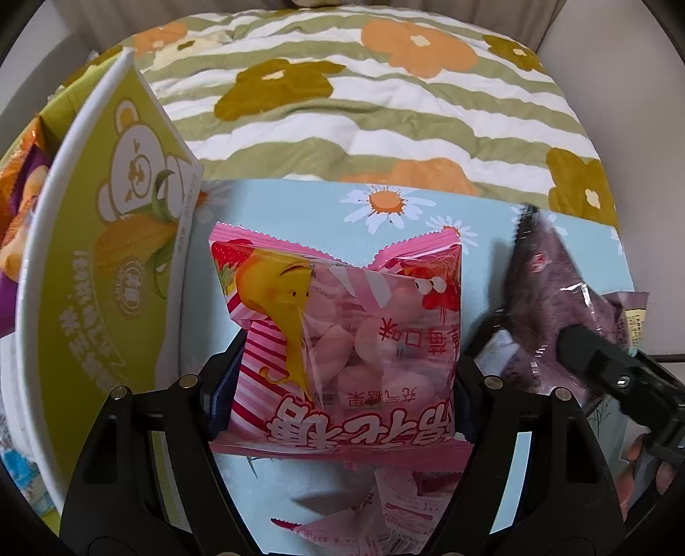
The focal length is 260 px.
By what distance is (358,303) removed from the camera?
82 millimetres

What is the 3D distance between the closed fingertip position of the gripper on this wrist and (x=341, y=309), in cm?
5.3

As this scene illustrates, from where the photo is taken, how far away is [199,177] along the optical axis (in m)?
0.166

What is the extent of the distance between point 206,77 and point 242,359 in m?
0.712

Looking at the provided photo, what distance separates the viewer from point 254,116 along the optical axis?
0.408m

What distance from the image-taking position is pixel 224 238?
101mm

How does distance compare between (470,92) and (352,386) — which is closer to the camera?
(352,386)

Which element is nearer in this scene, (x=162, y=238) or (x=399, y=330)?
(x=399, y=330)

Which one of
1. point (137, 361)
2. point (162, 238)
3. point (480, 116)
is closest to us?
point (137, 361)

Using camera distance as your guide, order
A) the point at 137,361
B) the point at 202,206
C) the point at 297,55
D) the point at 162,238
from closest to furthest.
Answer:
the point at 137,361 < the point at 162,238 < the point at 202,206 < the point at 297,55

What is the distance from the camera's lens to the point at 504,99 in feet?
1.408

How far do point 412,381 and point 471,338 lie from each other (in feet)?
0.272

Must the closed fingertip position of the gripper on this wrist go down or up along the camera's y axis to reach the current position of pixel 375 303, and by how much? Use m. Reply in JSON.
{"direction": "up", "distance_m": 0.022}

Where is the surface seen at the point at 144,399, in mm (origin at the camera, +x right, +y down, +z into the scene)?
(-65, 45, 61)

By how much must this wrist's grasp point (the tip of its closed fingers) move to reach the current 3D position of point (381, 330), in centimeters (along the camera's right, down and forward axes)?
(1.3, -1.3, -4.9)

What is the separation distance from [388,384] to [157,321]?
4.90 inches

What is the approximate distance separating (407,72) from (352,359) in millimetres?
601

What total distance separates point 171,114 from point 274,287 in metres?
0.645

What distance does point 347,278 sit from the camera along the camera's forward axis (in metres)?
0.083

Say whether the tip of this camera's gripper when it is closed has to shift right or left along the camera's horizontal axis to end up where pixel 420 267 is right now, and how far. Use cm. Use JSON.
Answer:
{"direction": "right", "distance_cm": 3.0}

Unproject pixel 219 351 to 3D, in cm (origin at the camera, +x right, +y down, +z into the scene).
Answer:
(-7.3, 5.4, 14.2)

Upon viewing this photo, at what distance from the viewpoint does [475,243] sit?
16.3 centimetres

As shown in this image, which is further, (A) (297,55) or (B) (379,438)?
(A) (297,55)

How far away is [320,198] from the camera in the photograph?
182 mm

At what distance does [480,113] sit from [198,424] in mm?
608

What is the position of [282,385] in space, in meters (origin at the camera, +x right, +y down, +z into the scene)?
(-0.019, 0.039, 0.077)

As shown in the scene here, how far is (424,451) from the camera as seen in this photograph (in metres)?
0.079
